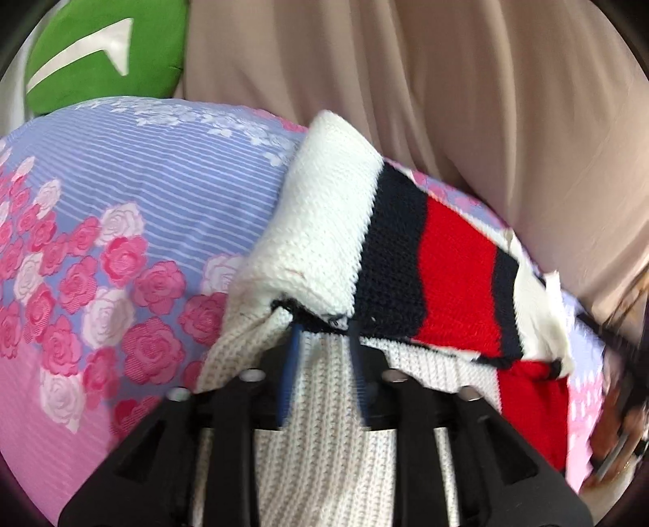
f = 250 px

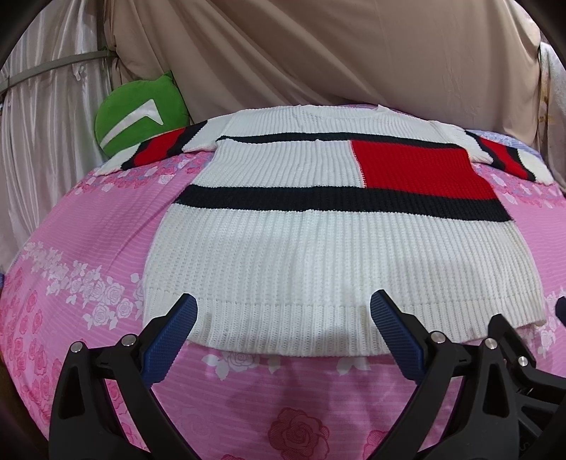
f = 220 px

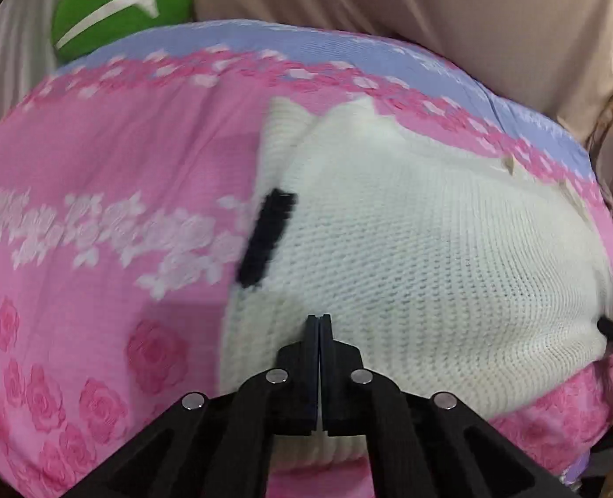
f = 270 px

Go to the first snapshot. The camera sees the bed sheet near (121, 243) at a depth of 11.4 cm.
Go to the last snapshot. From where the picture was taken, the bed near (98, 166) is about 17.1 cm away.
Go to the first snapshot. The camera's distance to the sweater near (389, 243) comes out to 16.9 cm.
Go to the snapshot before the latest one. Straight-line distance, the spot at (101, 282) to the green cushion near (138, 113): 60.6 cm.
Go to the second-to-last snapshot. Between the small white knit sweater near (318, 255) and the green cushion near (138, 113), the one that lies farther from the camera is the green cushion.
